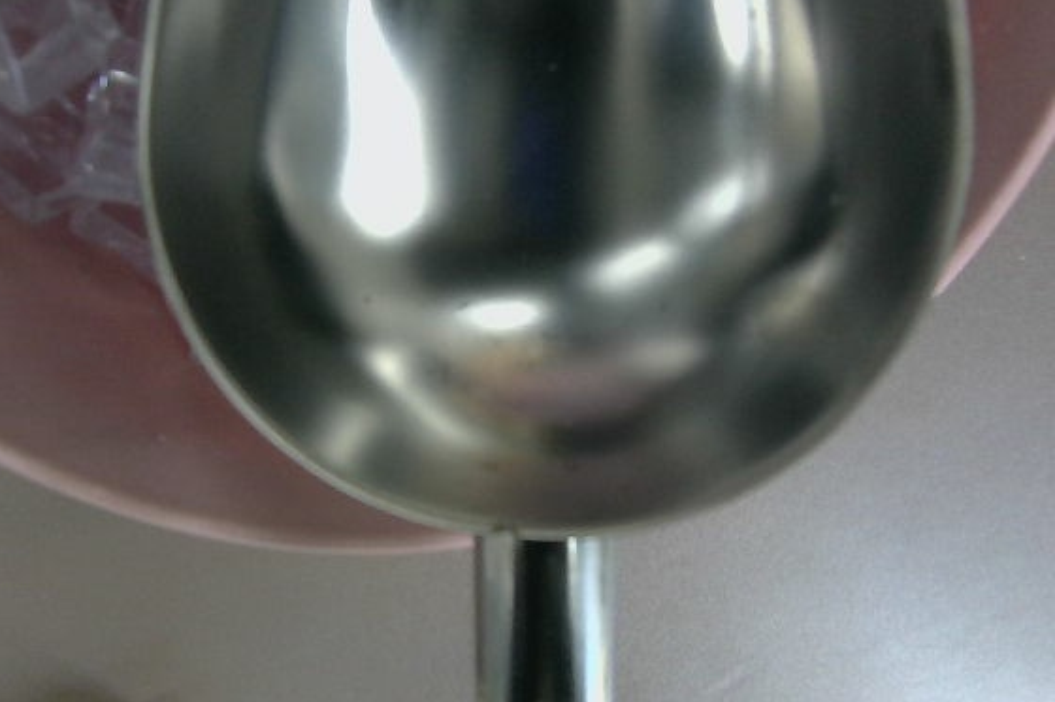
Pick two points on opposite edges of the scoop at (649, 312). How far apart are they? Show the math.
True size ≈ 9.4 cm
Opposite edges: (176, 312), (916, 312)
Size in the image = 916 − 176 = 740 px
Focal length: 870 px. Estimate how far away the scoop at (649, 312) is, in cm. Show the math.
Depth = focal length × true size ÷ size in the image = 870 × 9.4 ÷ 740 = 11.1 cm
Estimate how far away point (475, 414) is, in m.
0.112
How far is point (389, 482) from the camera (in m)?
0.107
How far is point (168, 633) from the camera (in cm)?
26.8
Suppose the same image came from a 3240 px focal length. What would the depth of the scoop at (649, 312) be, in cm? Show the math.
Depth = focal length × true size ÷ size in the image = 3240 × 9.4 ÷ 740 = 41.2 cm
